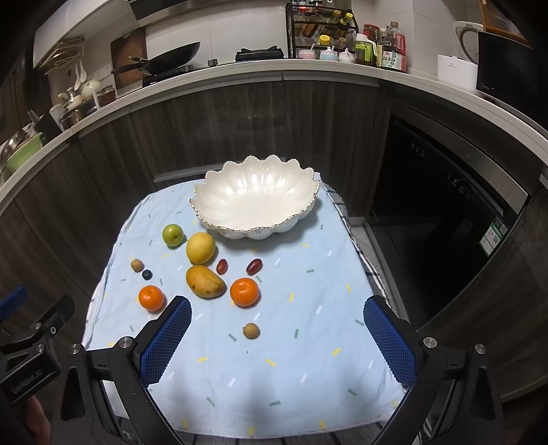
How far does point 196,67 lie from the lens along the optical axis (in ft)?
1.93

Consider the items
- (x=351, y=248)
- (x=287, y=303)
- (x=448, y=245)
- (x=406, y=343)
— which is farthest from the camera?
(x=448, y=245)

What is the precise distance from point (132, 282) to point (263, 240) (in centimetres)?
29.4

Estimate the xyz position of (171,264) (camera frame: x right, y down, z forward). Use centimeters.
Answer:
(-21.4, 5.7, 39.1)

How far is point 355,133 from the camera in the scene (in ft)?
2.35

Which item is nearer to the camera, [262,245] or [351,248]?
[351,248]

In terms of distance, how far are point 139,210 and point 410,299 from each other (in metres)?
0.97

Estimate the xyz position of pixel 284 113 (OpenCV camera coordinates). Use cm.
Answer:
(2.5, -43.6, 66.1)

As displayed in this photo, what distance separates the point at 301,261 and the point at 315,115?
1.867 feet

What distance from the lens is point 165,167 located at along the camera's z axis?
0.77 metres

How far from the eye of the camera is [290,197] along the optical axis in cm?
50.6

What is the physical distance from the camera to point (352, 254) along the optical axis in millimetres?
374

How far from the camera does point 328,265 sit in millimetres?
366

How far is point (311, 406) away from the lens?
207 millimetres

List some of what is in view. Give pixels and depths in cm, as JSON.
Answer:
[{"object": "dishwasher", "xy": [445, 223], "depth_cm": 45.6}, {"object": "empty white scalloped bowl", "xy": [255, 202], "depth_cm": 50.8}]

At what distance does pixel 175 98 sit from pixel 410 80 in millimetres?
778

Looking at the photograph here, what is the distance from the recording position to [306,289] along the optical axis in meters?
0.34

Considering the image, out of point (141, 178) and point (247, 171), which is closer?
point (247, 171)
